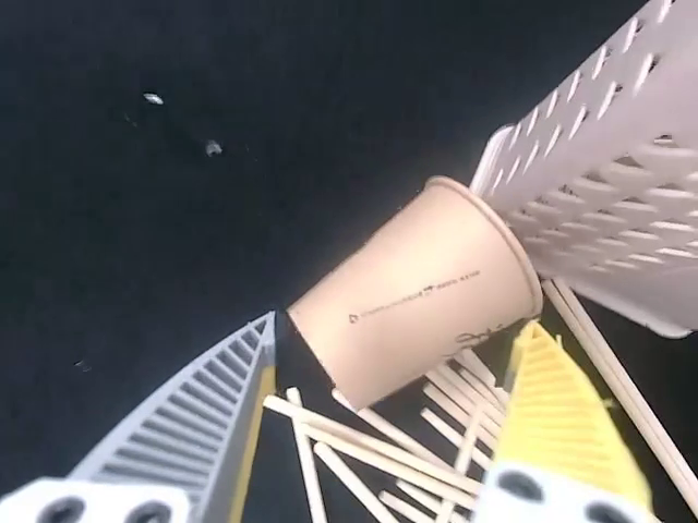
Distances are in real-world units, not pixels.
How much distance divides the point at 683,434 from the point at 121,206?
298mm

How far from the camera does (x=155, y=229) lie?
235mm

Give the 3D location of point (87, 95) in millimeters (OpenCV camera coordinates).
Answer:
(-121, -78, 243)

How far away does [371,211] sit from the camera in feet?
0.807

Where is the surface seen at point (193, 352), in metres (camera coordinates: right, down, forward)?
(-0.066, 0.045, 0.229)

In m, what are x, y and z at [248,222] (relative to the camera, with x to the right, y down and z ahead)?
(-0.043, -0.016, 0.240)

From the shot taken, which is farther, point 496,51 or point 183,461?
point 496,51

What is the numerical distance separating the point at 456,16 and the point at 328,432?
0.229 metres

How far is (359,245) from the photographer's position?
0.797 ft

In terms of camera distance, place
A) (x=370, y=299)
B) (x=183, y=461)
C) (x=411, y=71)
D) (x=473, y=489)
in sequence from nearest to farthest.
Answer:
(x=183, y=461), (x=370, y=299), (x=473, y=489), (x=411, y=71)

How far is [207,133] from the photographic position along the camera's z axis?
244 millimetres

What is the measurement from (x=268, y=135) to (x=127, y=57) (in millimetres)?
83

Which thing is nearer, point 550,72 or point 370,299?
point 370,299

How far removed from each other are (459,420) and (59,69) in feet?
0.850

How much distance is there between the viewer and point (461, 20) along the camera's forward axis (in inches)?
10.84

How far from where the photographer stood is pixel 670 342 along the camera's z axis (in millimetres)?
254

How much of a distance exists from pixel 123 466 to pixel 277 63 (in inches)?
8.81

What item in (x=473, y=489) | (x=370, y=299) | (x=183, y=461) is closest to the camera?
(x=183, y=461)

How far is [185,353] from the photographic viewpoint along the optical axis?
0.228 metres

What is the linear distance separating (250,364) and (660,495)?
0.230m

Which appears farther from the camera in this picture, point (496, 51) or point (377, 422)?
point (496, 51)

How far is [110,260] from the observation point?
0.759ft

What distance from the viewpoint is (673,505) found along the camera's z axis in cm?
23.3
